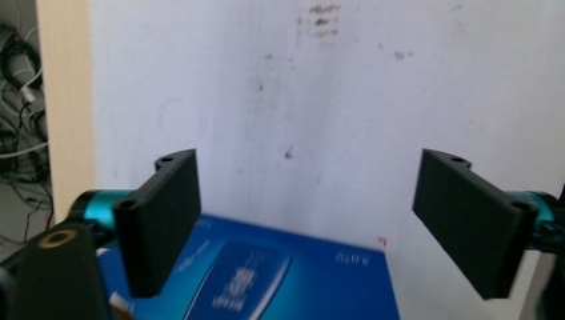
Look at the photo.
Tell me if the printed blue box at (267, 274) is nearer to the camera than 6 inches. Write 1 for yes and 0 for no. 0
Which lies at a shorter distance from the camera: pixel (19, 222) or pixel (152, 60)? pixel (152, 60)
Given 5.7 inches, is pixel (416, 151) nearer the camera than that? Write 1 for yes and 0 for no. 0
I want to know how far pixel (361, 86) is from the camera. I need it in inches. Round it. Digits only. 11
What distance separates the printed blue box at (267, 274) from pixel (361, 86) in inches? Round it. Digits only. 8
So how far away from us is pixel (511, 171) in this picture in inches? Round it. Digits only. 11
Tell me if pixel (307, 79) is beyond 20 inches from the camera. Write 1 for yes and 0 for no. 0
